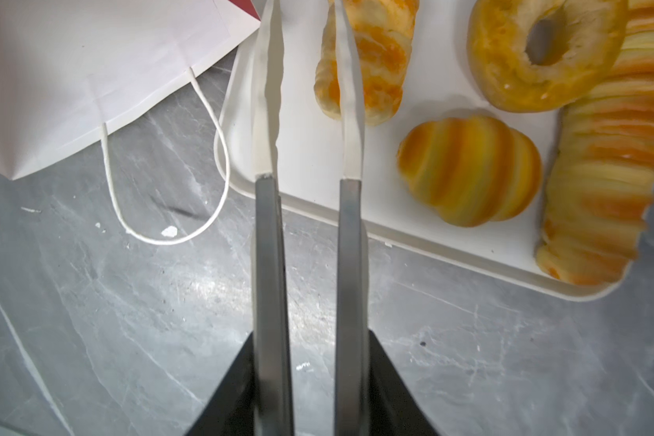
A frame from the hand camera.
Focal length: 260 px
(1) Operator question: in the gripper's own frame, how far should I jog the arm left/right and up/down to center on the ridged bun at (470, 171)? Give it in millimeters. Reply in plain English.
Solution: In the gripper's frame, pointing the fingers straight at the ridged bun at (470, 171) calls for a shift of 96 mm to the right and 28 mm up.
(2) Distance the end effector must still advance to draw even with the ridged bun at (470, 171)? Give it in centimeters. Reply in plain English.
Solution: The gripper's remaining advance to be level with the ridged bun at (470, 171) is 8 cm.
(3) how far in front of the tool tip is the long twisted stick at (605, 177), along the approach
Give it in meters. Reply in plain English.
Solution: The forward offset of the long twisted stick at (605, 177) from the gripper's fingertips along the approach axis is 0.09 m.
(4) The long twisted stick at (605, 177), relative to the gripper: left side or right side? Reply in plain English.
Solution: To center on the long twisted stick at (605, 177), the arm must translate right.
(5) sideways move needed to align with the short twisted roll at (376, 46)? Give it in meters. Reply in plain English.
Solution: The lateral move that lines the hand up with the short twisted roll at (376, 46) is 0.04 m to the right.
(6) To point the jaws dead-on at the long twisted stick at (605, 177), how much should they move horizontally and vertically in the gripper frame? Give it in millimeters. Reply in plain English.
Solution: The in-plane displacement from the gripper axis to the long twisted stick at (605, 177) amounts to 188 mm to the right and 21 mm up.
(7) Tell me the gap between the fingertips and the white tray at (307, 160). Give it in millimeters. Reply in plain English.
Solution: The gap from the gripper tips to the white tray at (307, 160) is around 135 mm.
